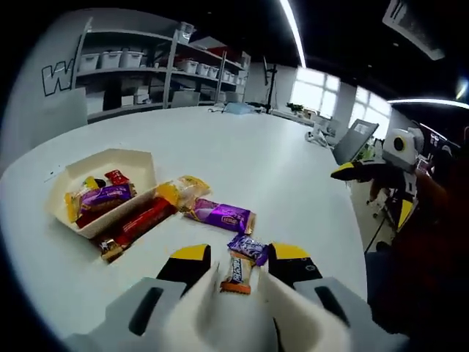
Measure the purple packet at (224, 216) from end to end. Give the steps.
Physical size: about 7.6 cm
Edges: (192, 207), (253, 224)
Size in the image = sqrt((253 - 192)^2 + (224 - 207)^2) = 63 px
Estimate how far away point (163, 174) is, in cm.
25.4
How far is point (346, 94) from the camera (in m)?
3.715
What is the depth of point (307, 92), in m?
4.348
